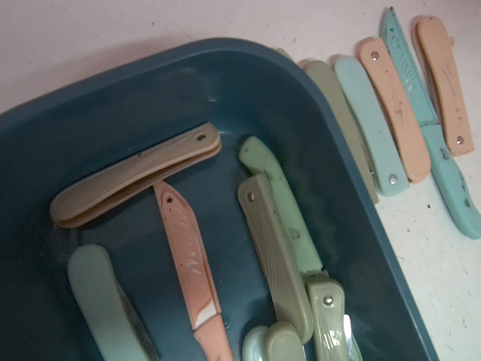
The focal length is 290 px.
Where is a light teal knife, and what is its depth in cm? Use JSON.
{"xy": [469, 220], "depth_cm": 20.9}
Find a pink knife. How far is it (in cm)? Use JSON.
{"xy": [176, 213], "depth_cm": 17.0}
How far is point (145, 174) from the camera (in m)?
0.156
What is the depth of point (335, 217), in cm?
16.4
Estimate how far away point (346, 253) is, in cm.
16.8
